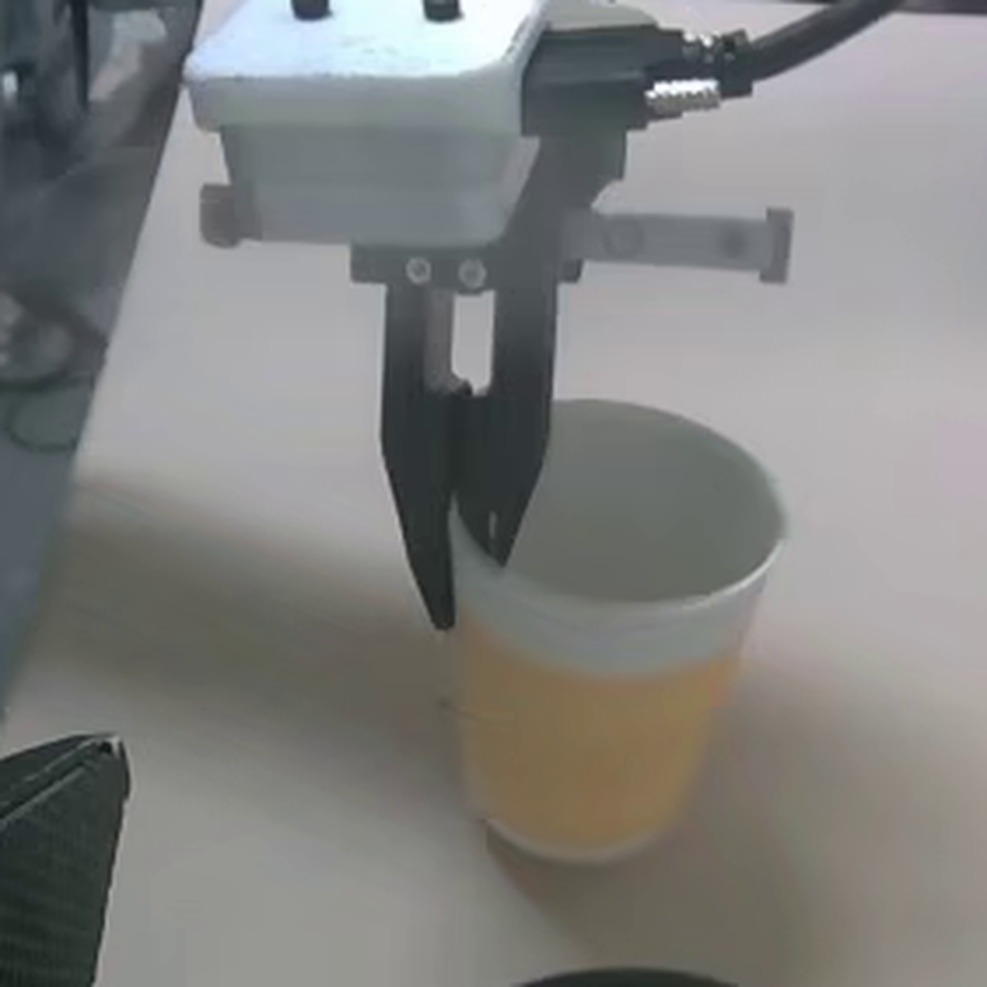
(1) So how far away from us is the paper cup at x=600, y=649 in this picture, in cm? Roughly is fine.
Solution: 28
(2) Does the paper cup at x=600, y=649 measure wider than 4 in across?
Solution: nope
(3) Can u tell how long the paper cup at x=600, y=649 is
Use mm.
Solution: 107
